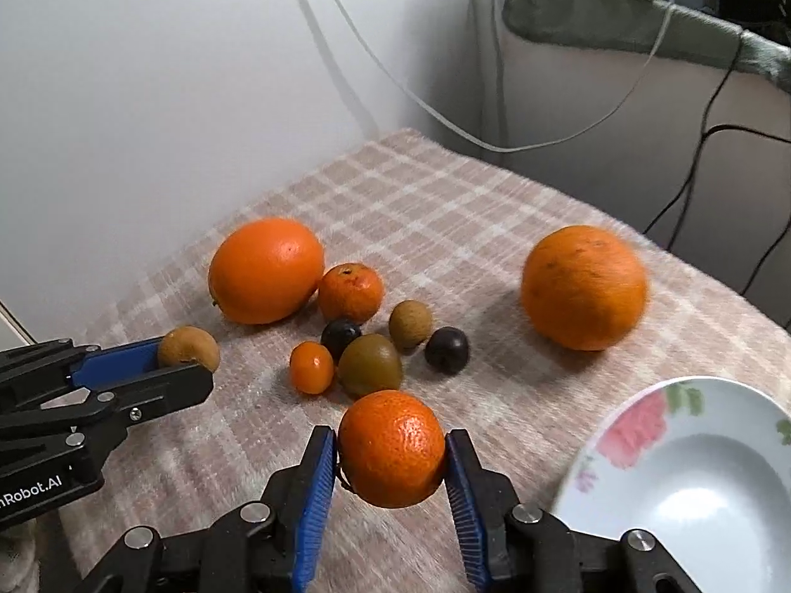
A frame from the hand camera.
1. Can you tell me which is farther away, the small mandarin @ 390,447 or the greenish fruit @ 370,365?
the greenish fruit
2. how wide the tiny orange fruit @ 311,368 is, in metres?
0.024 m
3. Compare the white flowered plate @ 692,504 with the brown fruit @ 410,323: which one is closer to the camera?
the white flowered plate
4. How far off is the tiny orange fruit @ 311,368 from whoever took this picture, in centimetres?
19.4 cm
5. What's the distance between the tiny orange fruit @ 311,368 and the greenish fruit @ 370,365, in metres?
0.031 m
